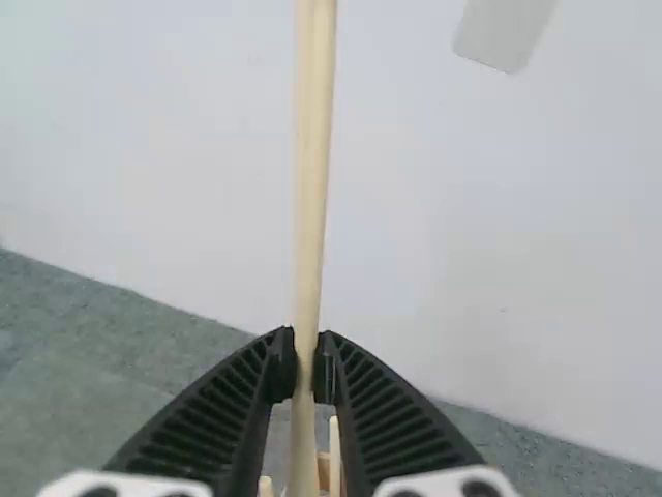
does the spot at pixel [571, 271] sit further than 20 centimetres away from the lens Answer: yes
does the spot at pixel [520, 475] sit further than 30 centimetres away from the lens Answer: yes
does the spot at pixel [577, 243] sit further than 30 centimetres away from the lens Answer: yes
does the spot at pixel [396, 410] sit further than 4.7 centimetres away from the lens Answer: yes
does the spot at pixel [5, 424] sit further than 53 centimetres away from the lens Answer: no
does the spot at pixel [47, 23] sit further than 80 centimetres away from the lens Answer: no
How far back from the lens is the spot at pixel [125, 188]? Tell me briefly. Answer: 50.8 centimetres from the camera.
